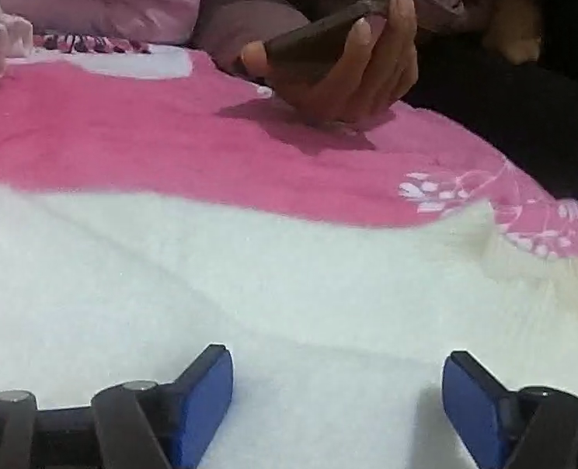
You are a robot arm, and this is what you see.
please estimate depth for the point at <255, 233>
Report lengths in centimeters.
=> 21.9 centimeters from the camera.
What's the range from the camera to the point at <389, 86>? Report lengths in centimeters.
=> It's about 35.6 centimeters away.
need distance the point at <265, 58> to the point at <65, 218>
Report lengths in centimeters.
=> roughly 18.7 centimeters
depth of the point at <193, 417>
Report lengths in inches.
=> Around 4.4 inches.
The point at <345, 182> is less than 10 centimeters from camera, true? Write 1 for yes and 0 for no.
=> 0
